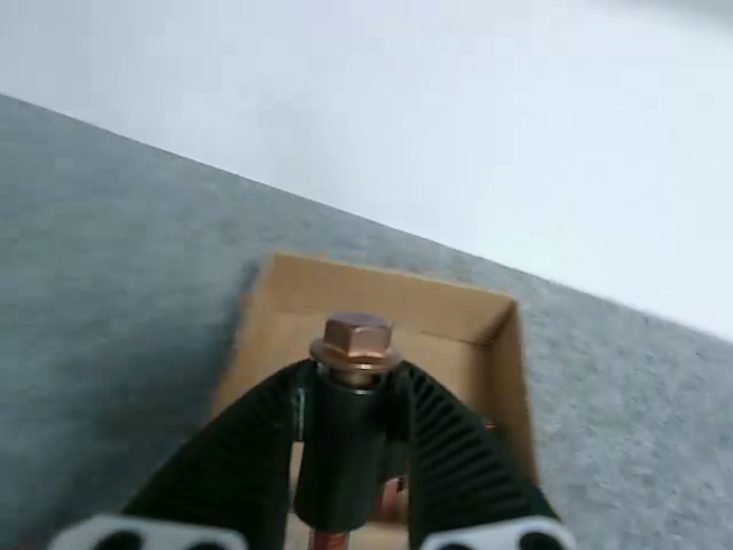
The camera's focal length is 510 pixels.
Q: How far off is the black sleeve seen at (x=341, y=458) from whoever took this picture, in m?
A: Approx. 0.118 m
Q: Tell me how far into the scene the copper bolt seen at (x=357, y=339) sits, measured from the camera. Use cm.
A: Approx. 11.4 cm
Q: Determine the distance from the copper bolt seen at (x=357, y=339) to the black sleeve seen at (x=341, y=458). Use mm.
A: Approx. 28 mm
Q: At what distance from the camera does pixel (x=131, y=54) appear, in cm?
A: Approx. 41.2 cm
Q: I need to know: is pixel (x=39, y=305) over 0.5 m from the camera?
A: No
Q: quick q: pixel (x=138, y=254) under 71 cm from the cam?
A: Yes
